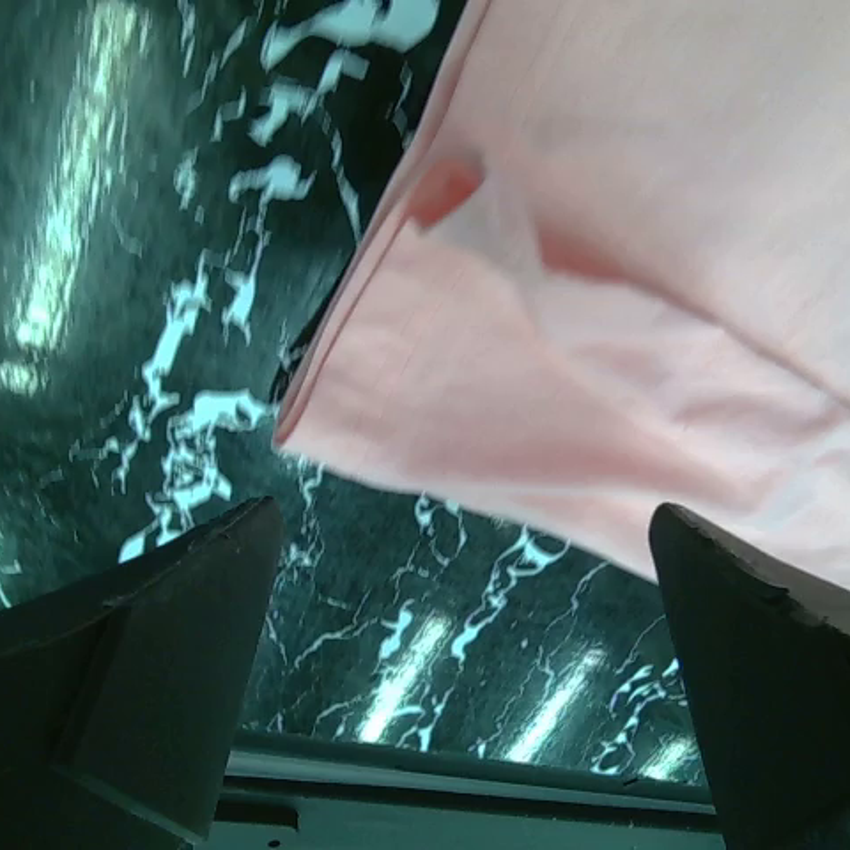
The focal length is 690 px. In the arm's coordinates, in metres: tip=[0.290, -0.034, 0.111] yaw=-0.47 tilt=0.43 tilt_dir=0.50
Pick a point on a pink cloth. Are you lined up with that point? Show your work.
Pink cloth: pixel (696, 255)
Going straight down, the gripper lands at: (396, 354)
Error right in the image ≈ 0.109 m
Error up in the image ≈ 0.025 m
Image right, in the arm's axes = (cos(yaw), sin(yaw)) = (cos(-0.47), sin(-0.47)) = (0.892, -0.453)
Image up, in the arm's axes = (-sin(yaw), cos(yaw)) = (0.453, 0.892)
Move = error right * image right + error up * image up = 0.109 * (0.892, -0.453) + 0.025 * (0.453, 0.892) = (0.109, -0.027) m
Target = tip + move = (0.290, -0.034) + (0.109, -0.027) = (0.399, -0.061) m
Length of the move = sqrt(0.109^2 + (-0.027)^2) = 0.112 m
Lined up (within 0.02 m)? 0.112 >= 0.02, so no
